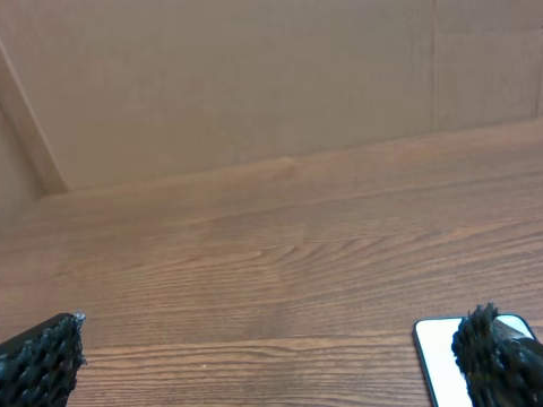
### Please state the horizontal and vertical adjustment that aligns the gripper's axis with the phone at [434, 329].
Move 13.3 cm to the right and 13.4 cm down.

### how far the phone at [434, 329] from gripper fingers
I estimate 23.2 cm.

